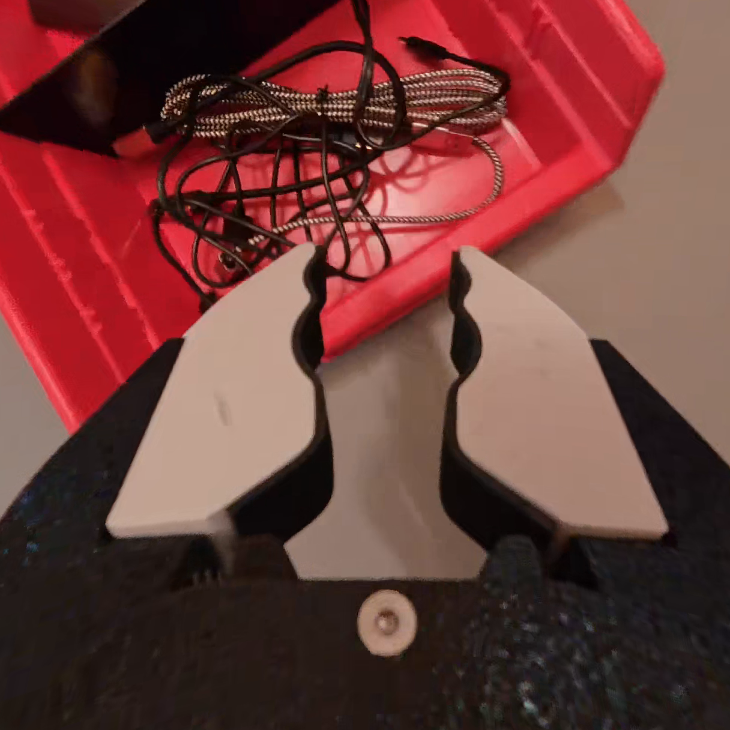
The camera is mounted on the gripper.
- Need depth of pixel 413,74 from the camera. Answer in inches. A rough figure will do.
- 9 inches
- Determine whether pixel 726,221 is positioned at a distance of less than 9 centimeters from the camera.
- No
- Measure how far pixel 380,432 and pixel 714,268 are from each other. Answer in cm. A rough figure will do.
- 18 centimeters
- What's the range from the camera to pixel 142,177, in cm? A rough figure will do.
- 26 centimeters
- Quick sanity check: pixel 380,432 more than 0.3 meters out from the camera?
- No
